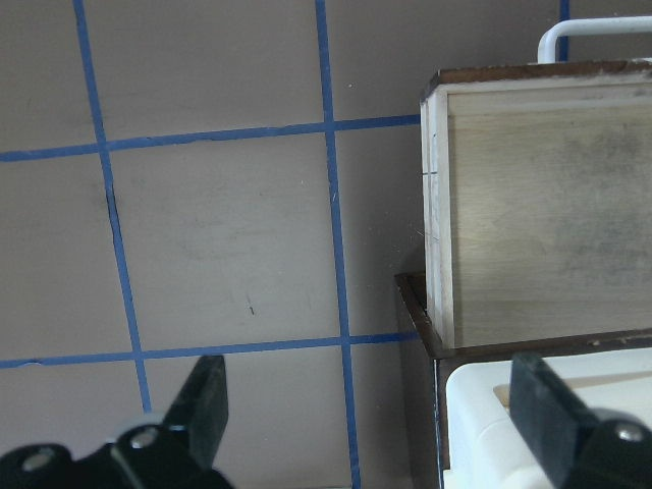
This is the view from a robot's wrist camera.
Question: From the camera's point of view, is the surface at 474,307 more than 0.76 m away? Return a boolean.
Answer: False

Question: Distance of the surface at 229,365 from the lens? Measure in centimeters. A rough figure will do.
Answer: Approximately 54 cm

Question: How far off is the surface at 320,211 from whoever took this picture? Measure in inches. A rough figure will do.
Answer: Approximately 20 in

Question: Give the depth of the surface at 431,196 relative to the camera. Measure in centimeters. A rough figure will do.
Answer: Approximately 36 cm

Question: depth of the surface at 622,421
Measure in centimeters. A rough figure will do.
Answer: Approximately 10 cm

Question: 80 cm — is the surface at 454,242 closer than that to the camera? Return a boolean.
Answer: True

